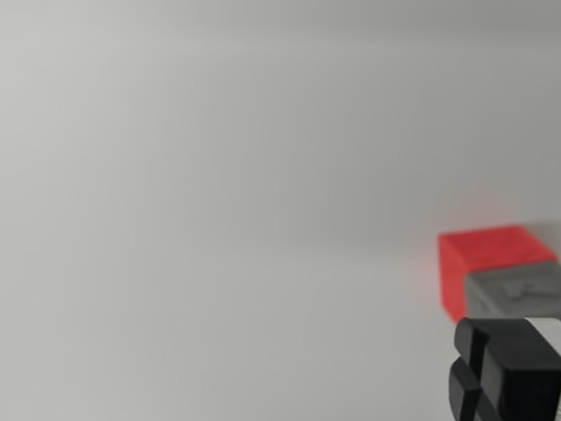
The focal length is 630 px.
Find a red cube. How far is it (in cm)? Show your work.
Position in the image: (482, 265)
Endpoints: (440, 283), (527, 231)
Apparent size = sqrt((527 - 440)^2 + (283 - 231)^2) = 101 px
True size: about 6.4 cm
Depth = focal length * true size / apparent size = 630 * 6.4 / 101 = 39.9 cm
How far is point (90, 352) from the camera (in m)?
0.457
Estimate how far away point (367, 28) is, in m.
0.395
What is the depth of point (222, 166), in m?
0.419
